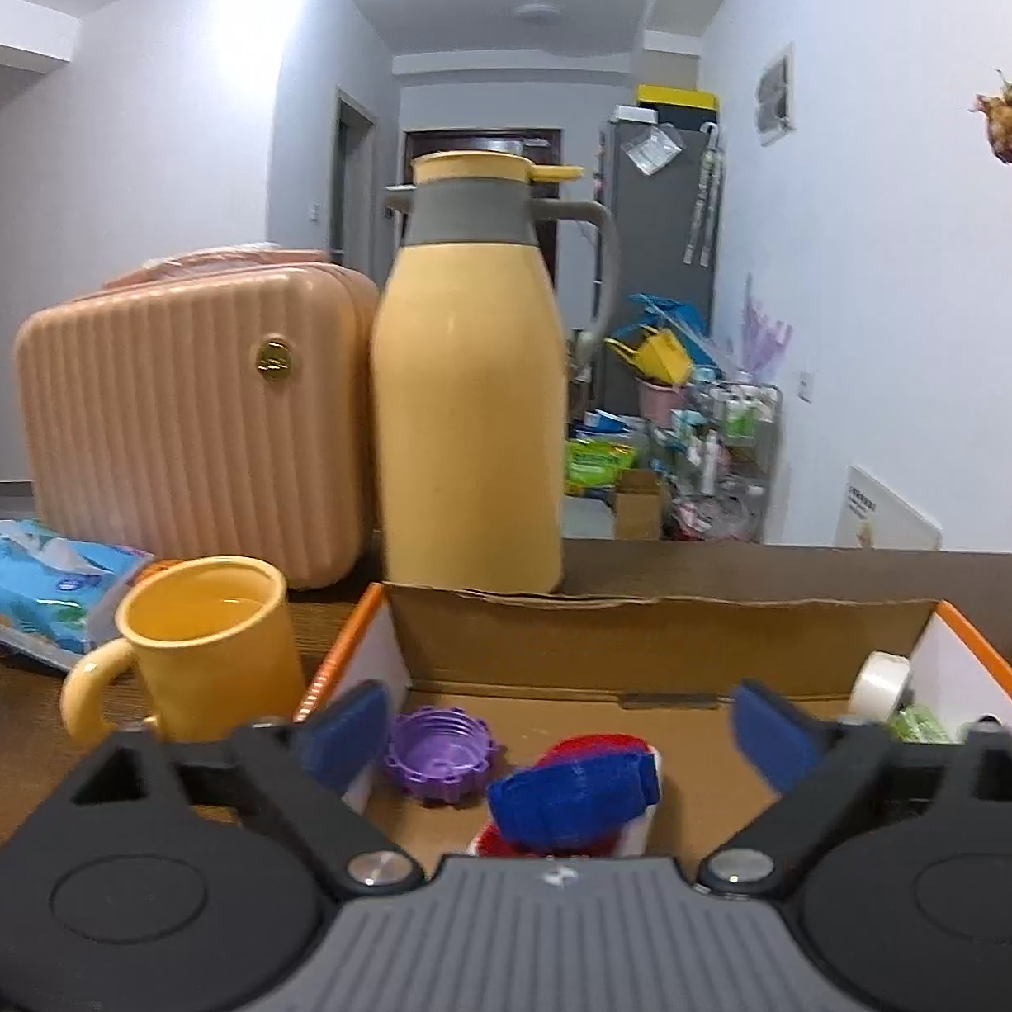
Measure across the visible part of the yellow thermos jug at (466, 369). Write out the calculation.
Physical size ≈ 13.2 cm
Edge pixels: (372, 360), (566, 379)
Size in the image = √((566 − 372)² + (379 − 360)²) = 195 px
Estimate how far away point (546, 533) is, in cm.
44.8
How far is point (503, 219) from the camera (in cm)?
36.2
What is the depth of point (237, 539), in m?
0.40
